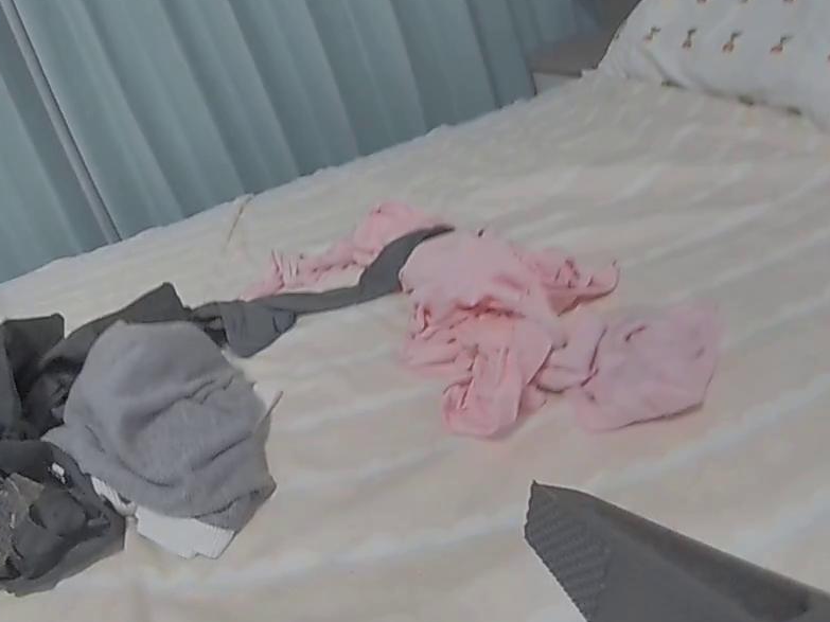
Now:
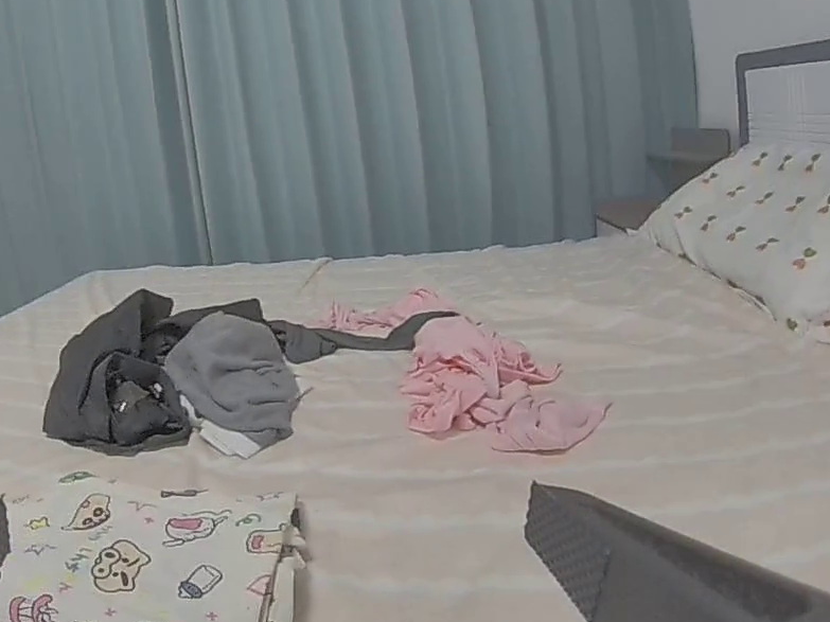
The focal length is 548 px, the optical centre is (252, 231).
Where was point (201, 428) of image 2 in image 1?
[137, 519]
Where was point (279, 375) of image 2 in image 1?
[228, 392]
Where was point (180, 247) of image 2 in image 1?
[78, 230]
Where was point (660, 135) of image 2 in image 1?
out of view
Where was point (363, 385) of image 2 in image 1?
[353, 368]
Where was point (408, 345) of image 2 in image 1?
[394, 288]
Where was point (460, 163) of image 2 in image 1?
[369, 48]
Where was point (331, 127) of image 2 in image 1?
[211, 45]
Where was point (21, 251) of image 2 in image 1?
out of view
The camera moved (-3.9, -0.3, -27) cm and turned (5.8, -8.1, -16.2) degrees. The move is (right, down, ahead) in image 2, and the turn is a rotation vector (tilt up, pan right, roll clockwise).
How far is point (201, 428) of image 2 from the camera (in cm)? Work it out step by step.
Match in image 1: (137, 519)
Lens distortion: too large to triangulate
Depth by eye ≈ 65.6 cm
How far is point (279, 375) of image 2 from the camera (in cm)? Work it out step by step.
Match in image 1: (228, 392)
Lens distortion: small
With the camera's turn undone = (228, 392) rotated by (-5.8, 8.1, 16.2) degrees = (252, 451)
Shift in y = 451 - 375 = 76 px
Pixels from centre = 451 - 231 = 220 px
Depth = (focal length × move down - pixels from centre × move ahead) / shift = (548 × (-0.3) - 220 × (-27)) / 76 = (-164.4 - (-5940)) / 76 = 5775.6 / 76 = 76.0 cm
